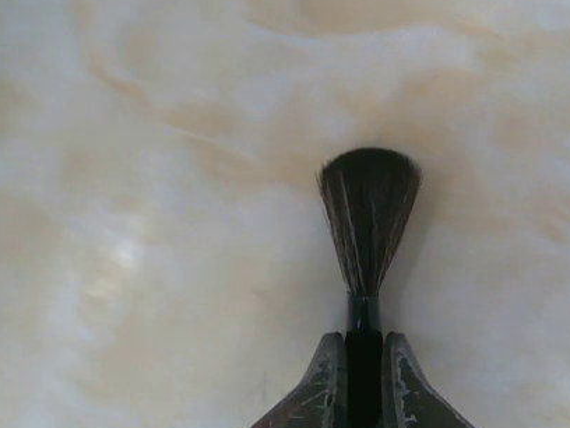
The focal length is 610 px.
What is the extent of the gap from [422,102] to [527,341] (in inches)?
2.51

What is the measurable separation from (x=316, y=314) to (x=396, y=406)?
0.059m

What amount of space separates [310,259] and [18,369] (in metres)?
0.083

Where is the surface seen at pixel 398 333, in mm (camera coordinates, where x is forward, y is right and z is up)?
(144, 28, -29)

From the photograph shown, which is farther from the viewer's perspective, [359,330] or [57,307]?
[57,307]

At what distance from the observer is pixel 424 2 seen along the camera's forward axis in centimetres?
14.5

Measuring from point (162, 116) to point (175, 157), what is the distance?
0.010 m

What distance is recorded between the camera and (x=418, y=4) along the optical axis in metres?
0.146

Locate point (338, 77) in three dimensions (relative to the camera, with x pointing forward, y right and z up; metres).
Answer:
(0.150, 0.014, 0.033)

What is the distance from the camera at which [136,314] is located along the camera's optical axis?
0.162m

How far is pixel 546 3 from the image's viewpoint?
139 mm

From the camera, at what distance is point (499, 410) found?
0.461 ft

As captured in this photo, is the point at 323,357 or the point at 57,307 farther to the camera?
the point at 57,307

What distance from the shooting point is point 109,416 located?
163 mm

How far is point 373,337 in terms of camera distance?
135 mm

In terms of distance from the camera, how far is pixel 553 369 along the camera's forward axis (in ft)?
0.452

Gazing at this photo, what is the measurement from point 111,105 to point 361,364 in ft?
0.300

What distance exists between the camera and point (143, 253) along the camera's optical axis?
0.161m

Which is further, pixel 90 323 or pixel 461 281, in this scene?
pixel 90 323

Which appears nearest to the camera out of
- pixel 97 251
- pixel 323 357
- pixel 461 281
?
pixel 323 357

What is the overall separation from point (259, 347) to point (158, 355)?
27 millimetres

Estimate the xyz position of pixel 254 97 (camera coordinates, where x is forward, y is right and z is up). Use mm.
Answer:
(155, -7, 28)

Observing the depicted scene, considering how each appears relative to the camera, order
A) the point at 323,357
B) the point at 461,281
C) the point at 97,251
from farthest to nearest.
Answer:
the point at 97,251 > the point at 461,281 > the point at 323,357
